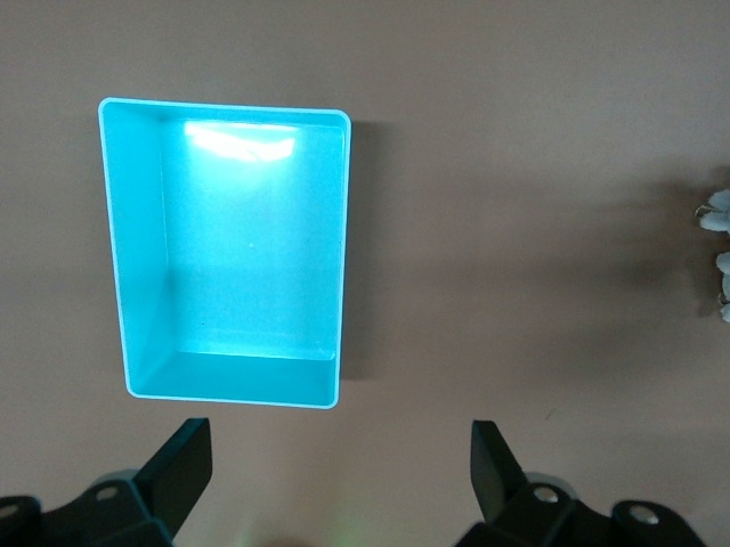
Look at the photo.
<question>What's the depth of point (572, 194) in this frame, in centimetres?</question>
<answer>53.8 centimetres</answer>
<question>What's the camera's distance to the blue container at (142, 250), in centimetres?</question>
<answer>50.5 centimetres</answer>
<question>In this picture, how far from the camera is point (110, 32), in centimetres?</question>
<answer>49.0 centimetres</answer>
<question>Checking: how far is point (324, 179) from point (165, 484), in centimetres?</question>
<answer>45.0 centimetres</answer>
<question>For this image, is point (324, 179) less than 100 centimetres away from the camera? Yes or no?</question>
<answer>Yes</answer>
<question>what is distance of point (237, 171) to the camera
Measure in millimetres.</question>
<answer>532 millimetres</answer>
